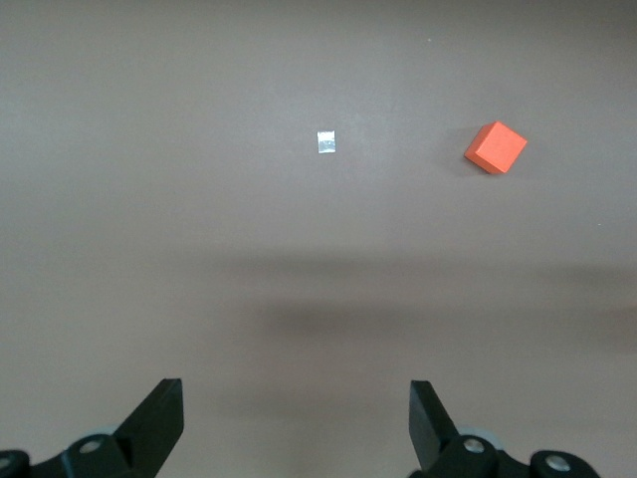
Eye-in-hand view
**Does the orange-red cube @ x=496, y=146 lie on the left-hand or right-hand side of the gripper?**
right

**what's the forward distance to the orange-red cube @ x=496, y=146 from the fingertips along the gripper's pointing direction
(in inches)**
13.7

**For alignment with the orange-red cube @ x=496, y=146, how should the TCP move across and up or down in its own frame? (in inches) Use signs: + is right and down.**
(9.3, -6.2)

